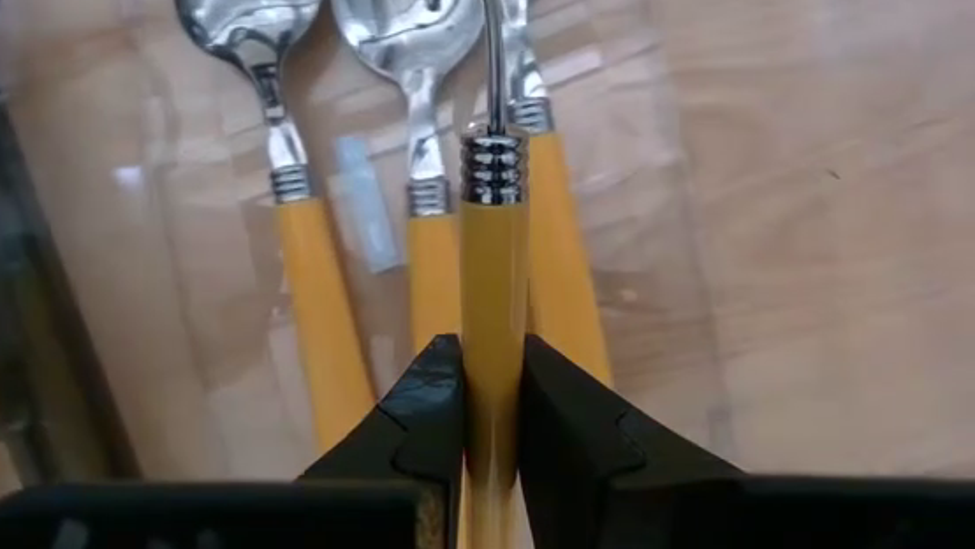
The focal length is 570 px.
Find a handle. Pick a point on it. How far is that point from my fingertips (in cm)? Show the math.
Where the fingertips would meet: at (474, 361), depth ~ 11.0 cm
Handle: at (340, 389), depth ~ 16.4 cm
Ahead = object depth - fingertip depth = 16.4 - 11.0 = 5.4 cm
Right of the fingertips ~ -3.4 cm
Down from the fingertips ~ 1.8 cm
Straight-line distance = sqrt(ahead**2 + right**2 + down**2) = sqrt(5.4**2 + (-3.4)**2 + 1.8**2) = 6.6 cm
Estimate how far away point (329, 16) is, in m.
0.16
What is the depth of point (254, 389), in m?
0.17
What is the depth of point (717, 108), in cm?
15.9
